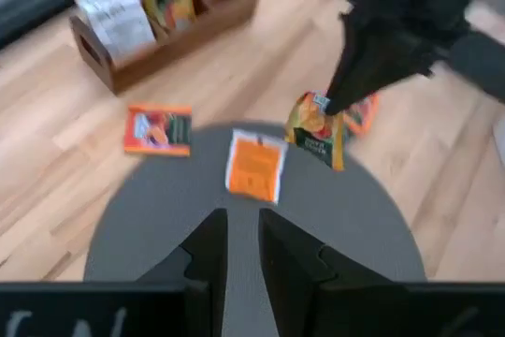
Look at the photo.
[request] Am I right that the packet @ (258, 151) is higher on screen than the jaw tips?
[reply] Yes.
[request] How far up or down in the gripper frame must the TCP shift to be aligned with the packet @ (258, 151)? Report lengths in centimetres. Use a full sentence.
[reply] The TCP, moving up or down in the end effector's frame to center on the packet @ (258, 151), needs to go 4.7 cm down.
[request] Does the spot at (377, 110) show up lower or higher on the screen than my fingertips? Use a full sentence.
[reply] In the 2D image, the spot at (377, 110) appears higher than the fingertips.
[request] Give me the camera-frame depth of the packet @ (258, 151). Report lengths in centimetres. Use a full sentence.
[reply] Measured from the camera, the packet @ (258, 151) is 36.8 cm away.
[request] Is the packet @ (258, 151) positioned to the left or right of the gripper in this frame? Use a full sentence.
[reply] In this image, the packet @ (258, 151) sits on the gripper's right.
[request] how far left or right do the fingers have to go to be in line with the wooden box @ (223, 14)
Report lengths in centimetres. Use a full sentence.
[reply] The left-right offset of the wooden box with respect to the end effector is 0.2 cm left.
